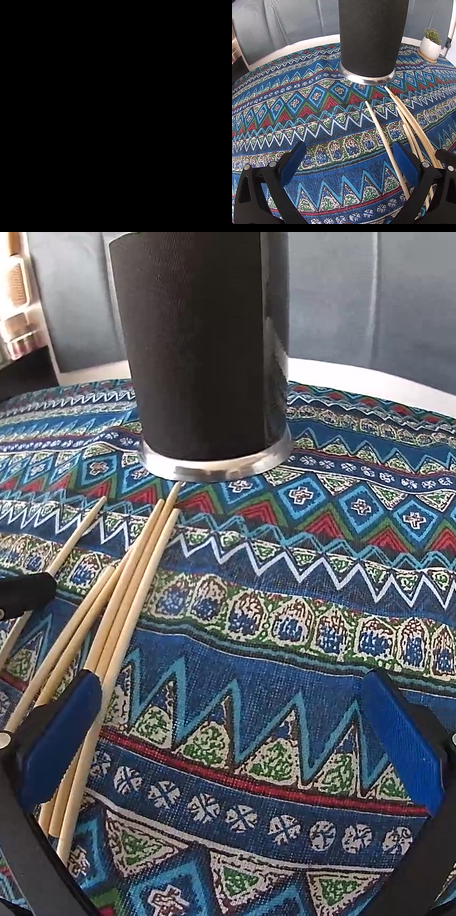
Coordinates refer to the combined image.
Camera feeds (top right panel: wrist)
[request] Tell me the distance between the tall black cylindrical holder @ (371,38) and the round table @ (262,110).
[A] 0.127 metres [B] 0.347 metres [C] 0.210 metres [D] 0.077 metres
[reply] C
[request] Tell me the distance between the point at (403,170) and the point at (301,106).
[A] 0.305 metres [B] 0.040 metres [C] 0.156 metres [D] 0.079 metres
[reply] C
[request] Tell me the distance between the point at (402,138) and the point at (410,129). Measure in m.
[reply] 0.018 metres
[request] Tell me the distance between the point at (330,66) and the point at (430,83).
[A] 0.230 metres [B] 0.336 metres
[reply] A
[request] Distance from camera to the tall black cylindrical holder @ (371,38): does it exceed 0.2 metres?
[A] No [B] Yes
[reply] A
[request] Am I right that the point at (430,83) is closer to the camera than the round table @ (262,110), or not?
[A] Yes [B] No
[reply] B
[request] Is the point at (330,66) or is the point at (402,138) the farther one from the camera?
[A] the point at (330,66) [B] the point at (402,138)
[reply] A
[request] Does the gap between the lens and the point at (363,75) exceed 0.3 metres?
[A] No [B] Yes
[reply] A
